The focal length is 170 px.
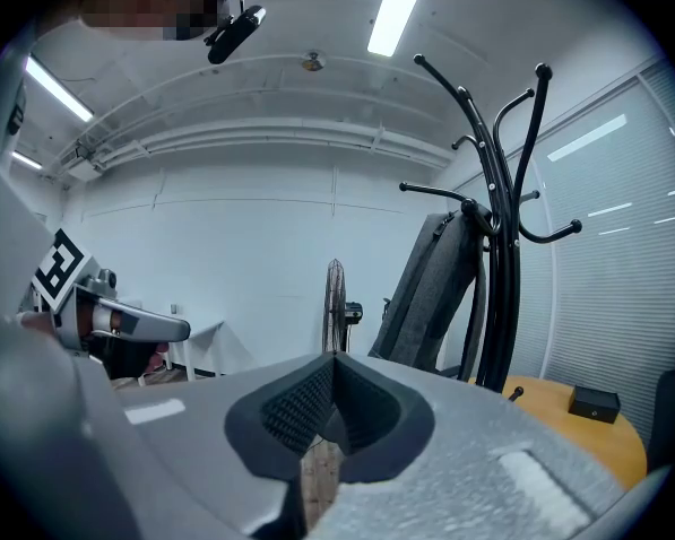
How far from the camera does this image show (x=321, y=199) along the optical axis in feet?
6.04

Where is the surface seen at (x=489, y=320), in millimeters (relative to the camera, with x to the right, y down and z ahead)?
(243, 80, 216)

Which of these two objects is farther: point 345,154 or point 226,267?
point 345,154

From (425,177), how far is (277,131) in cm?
195.7

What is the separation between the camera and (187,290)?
1.51 metres

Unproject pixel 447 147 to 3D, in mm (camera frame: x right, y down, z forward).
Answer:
(1357, -1517, 1636)

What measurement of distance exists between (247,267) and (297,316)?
0.74m

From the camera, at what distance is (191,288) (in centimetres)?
152.8

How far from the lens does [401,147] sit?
1556 mm

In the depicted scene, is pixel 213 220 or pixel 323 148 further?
pixel 323 148

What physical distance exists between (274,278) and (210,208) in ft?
3.71

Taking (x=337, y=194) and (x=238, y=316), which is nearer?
(x=238, y=316)

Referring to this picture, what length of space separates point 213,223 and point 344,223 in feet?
4.87

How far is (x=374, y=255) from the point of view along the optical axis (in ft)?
6.12

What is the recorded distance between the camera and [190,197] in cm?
158.5

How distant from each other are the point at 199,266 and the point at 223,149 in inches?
59.41

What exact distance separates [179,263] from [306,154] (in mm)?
1991

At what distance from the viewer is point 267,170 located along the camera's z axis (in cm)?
176.6

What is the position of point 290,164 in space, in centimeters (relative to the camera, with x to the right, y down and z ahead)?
(-56.3, -126.6, 181.3)

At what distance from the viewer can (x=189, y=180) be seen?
1.59 metres

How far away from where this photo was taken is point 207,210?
1.62 meters
